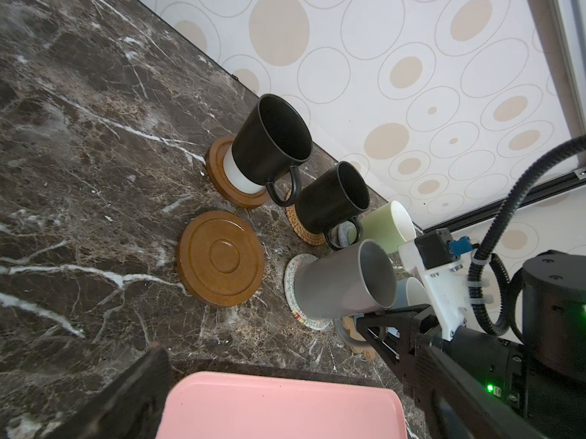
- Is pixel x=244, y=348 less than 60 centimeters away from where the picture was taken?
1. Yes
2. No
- 1
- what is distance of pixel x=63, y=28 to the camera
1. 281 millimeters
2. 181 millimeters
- 1
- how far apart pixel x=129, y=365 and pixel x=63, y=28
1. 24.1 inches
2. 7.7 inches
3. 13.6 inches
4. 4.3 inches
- 3
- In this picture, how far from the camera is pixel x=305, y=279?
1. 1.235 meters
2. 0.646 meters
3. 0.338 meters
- 3
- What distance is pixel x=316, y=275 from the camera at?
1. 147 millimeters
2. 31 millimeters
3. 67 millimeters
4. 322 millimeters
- 4
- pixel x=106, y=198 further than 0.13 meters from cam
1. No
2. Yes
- 2
